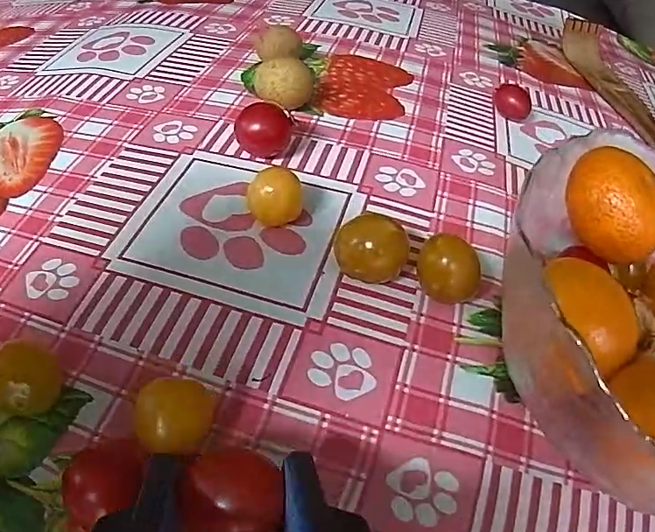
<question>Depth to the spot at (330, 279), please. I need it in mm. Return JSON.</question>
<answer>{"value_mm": 172}</answer>
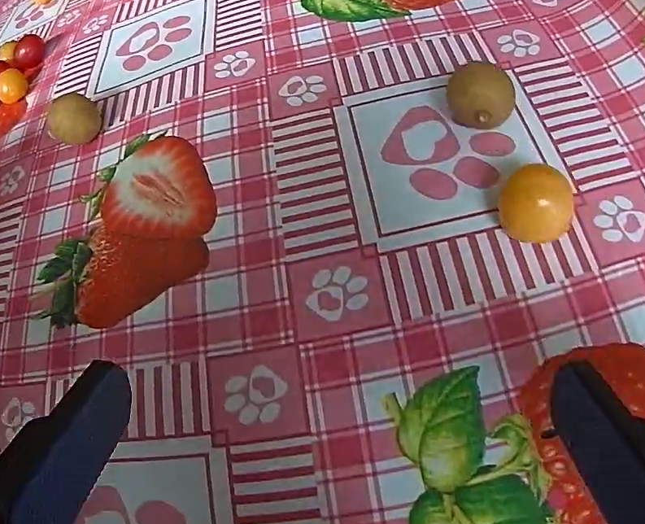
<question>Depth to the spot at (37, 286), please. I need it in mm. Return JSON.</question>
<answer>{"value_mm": 184}</answer>
